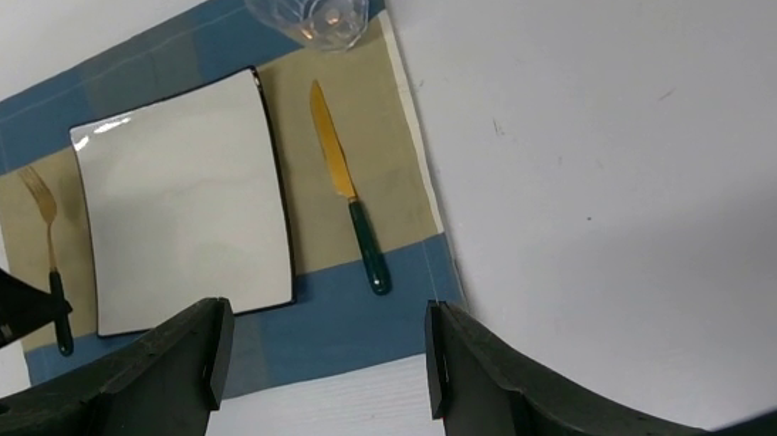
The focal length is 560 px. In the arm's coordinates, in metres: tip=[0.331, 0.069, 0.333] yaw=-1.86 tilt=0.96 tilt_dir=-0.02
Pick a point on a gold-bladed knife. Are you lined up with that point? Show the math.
Gold-bladed knife: pixel (374, 263)
Spot straight below the gripper: (482, 280)
Gap right in the image ≈ -0.088 m
Gap up in the image ≈ 0.014 m
Image right, in the arm's axes = (cos(yaw), sin(yaw)) = (cos(-1.86), sin(-1.86)) = (-0.285, -0.958)
Image up, in the arm's axes = (-sin(yaw), cos(yaw)) = (0.958, -0.285)
Move = gap right × image right + gap up × image up = -0.088 × (-0.285, -0.958) + 0.014 × (0.958, -0.285) = (0.038, 0.080) m
Goal = tip + move = (0.331, 0.069) + (0.038, 0.080) = (0.369, 0.149) m
Distance to move = √(0.038² + 0.080²) = 0.089 m
Lined up (within 0.02 m)? 0.089 ≥ 0.02, so no
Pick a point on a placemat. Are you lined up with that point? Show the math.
Placemat: pixel (340, 330)
Spot straight below the gripper: (482, 280)
Gap right in the image ≈ -0.118 m
Gap up in the image ≈ -0.043 m
Image right, in the arm's axes = (cos(yaw), sin(yaw)) = (cos(-1.86), sin(-1.86)) = (-0.285, -0.958)
Image up, in the arm's axes = (-sin(yaw), cos(yaw)) = (0.958, -0.285)
Move = gap right × image right + gap up × image up = -0.118 × (-0.285, -0.958) + (-0.043) × (0.958, -0.285) = (-0.008, 0.125) m
Goal = tip + move = (0.331, 0.069) + (-0.008, 0.125) = (0.323, 0.194) m
Distance to move = √((-0.008)² + 0.125²) = 0.125 m
Lined up (within 0.02 m)? 0.125 ≥ 0.02, so no
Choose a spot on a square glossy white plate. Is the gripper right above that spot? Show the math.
Square glossy white plate: pixel (185, 206)
Spot straight below the gripper: (482, 280)
Gap right in the image ≈ -0.273 m
Gap up in the image ≈ 0.066 m
Image right, in the arm's axes = (cos(yaw), sin(yaw)) = (cos(-1.86), sin(-1.86)) = (-0.285, -0.958)
Image up, in the arm's axes = (-sin(yaw), cos(yaw)) = (0.958, -0.285)
Move = gap right × image right + gap up × image up = -0.273 × (-0.285, -0.958) + 0.066 × (0.958, -0.285) = (0.141, 0.243) m
Goal = tip + move = (0.331, 0.069) + (0.141, 0.243) = (0.472, 0.312) m
Distance to move = √(0.141² + 0.243²) = 0.281 m
Lined up (within 0.02 m)? 0.281 ≥ 0.02, so no
